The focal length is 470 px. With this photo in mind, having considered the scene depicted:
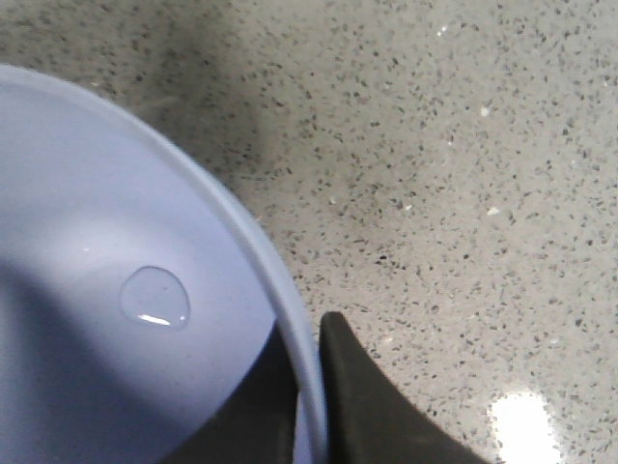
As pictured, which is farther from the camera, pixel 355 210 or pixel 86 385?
pixel 355 210

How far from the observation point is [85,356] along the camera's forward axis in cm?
15.1

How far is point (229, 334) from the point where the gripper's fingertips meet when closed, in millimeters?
41

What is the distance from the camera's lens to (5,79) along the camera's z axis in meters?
0.12

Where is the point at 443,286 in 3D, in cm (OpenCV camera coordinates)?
(5.4, 2.7, 19.6)

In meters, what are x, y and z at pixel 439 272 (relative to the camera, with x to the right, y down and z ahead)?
(0.053, 0.021, 0.196)

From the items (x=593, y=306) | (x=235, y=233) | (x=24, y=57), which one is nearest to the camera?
(x=235, y=233)

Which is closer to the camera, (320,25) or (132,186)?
(132,186)

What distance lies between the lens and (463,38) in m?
0.20

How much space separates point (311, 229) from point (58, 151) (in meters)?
0.10

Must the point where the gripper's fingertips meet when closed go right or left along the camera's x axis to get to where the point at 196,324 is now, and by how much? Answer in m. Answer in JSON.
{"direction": "left", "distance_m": 0.038}

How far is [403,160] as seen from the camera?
19.8 centimetres

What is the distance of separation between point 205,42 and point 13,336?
0.448 feet

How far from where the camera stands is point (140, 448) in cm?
14.4

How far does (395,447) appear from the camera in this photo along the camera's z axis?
0.06 meters

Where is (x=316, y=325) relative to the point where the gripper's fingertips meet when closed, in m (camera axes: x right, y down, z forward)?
(0.001, 0.012, 0.083)

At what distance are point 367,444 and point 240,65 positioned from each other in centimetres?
17.6

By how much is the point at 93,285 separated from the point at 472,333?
0.475 ft

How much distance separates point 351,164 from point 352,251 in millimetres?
37

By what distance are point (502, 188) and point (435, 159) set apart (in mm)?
29

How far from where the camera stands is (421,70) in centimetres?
19.8

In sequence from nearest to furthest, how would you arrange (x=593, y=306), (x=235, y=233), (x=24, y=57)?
(x=235, y=233) < (x=593, y=306) < (x=24, y=57)

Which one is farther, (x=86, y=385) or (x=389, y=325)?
(x=389, y=325)

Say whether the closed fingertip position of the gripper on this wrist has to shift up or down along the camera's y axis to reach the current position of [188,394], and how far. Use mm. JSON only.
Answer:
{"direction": "down", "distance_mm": 22}

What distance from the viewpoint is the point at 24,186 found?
0.469ft

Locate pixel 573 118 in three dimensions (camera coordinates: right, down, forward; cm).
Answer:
(10.5, -4.2, 19.2)

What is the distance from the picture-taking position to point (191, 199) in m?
0.14
